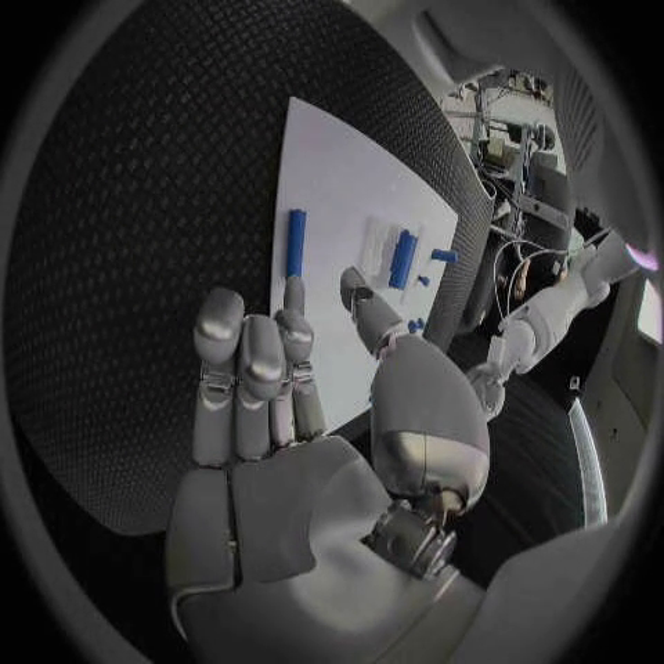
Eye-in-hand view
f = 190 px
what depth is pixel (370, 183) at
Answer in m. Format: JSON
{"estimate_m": 0.179}
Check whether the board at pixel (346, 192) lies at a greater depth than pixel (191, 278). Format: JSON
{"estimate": true}
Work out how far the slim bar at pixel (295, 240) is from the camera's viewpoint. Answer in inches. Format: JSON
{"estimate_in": 5.6}
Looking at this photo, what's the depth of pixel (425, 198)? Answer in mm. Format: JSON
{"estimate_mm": 239}
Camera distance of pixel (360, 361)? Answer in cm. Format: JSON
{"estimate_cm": 30.5}
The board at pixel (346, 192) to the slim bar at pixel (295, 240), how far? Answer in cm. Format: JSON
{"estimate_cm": 7.4}
